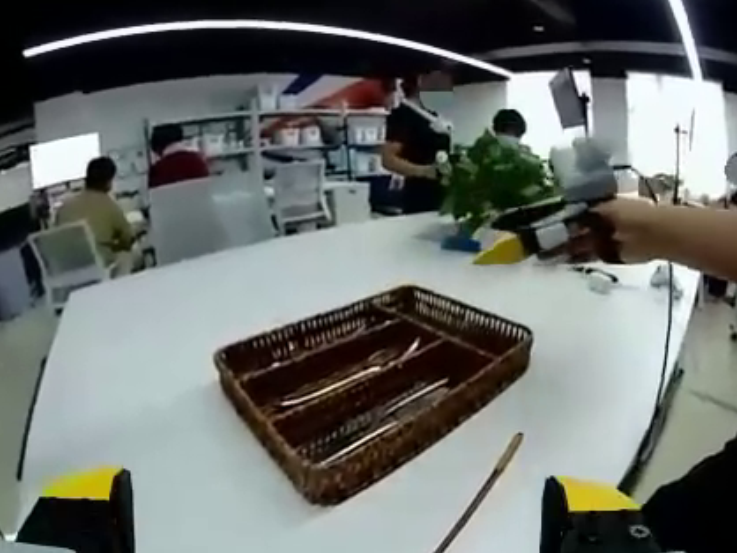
more remote of point (x=436, y=243) and point (x=540, y=53):
point (x=540, y=53)
direct distance point (x=87, y=141)–point (x=540, y=53) (meters):
5.42
depth of point (x=87, y=141) (meters):
2.19
